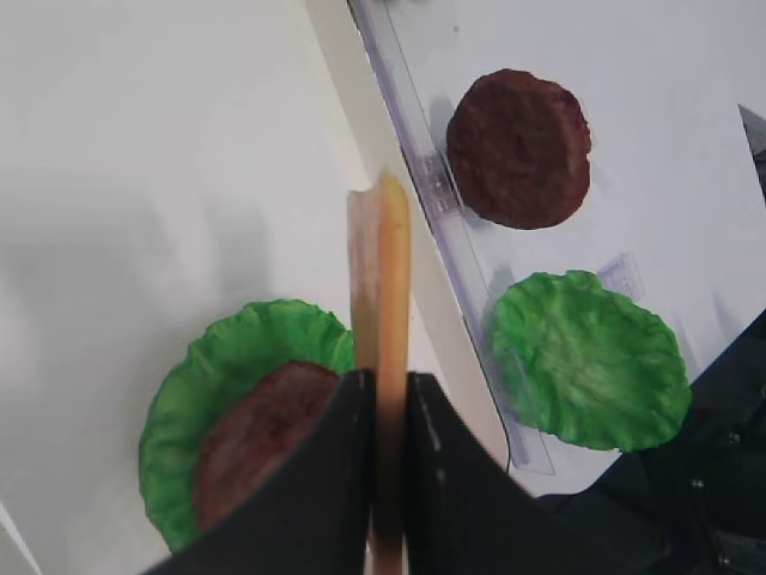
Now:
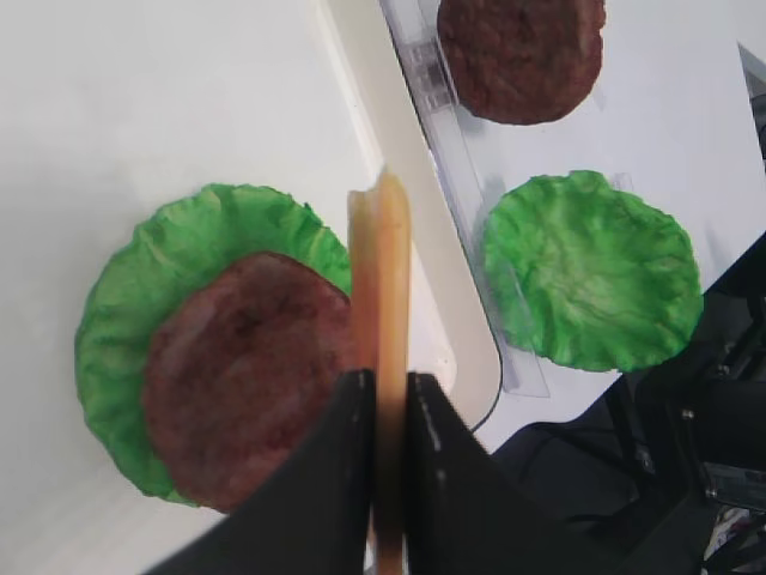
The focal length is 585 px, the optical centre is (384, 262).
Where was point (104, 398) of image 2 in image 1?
[161, 492]
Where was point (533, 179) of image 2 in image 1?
[534, 274]
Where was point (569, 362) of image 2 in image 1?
[574, 439]
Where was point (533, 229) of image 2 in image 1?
[536, 318]
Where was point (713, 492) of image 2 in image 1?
[726, 560]
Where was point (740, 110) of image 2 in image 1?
[746, 183]
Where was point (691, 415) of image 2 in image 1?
[700, 484]
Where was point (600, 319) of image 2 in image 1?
[600, 402]
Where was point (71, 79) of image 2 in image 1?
[138, 219]
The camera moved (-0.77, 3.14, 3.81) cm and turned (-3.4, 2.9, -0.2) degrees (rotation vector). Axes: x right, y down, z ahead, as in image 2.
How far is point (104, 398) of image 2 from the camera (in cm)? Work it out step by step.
Same point in image 1: (161, 492)
Lens distortion: small
Corrected for the turn = (161, 492) rotated by (3.4, -2.9, 0.2) degrees = (131, 456)
Disparity in y = 456 - 398 = 58 px
Pixels from centre = 456 - 262 = 194 px
Depth = (focal length * move down - pixels from centre * move ahead) / disparity = (585 * 3.14 - 194 * 3.81) / 58 = (1836.9 - 739.14) / 58 = 1097.76 / 58 = 18.9 cm
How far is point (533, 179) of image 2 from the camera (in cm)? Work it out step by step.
Same point in image 1: (534, 274)
Lens distortion: small
Corrected for the turn = (534, 274) rotated by (3.4, -2.9, 0.2) degrees = (503, 240)
Disparity in y = 240 - 179 = 61 px
Pixels from centre = 240 - 262 = -22 px
Depth = (focal length * move down - pixels from centre * move ahead) / disparity = (585 * 3.14 - (-22) * 3.81) / 61 = (1836.9 - (-83.82)) / 61 = 1920.72 / 61 = 31.5 cm
